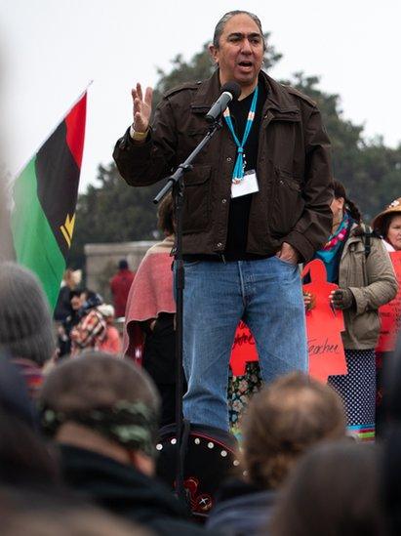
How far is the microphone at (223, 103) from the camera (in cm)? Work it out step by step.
Edges: (235, 82), (211, 122)
Physical size parallel to the image plane ≈ 23.7 cm
Apparent size = √((235 - 211)² + (122 - 82)²) = 47 px
Focal length ≈ 1880 px
Distance from the camera = focal length · physical size / apparent size = 1880 · 23.7 / 47 = 948.0 cm
